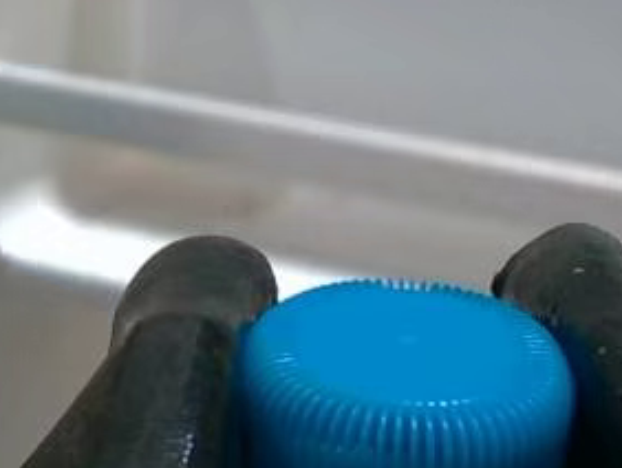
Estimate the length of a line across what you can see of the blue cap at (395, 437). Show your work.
Real size ≈ 2.5 cm
Endpoints: (246, 430), (565, 447)
Size in pixels = √((565 - 246)² + (447 - 430)²) = 319 px
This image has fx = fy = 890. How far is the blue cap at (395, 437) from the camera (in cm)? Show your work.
Distance from the camera = focal length · real size / size in pixels = 890 · 2.5 / 319 = 7.0 cm
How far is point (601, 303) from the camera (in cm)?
7.8
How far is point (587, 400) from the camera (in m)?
0.072
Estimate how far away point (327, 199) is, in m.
0.223
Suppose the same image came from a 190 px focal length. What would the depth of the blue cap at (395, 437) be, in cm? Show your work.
Distance from the camera = focal length · real size / size in pixels = 190 · 2.5 / 319 = 1.5 cm
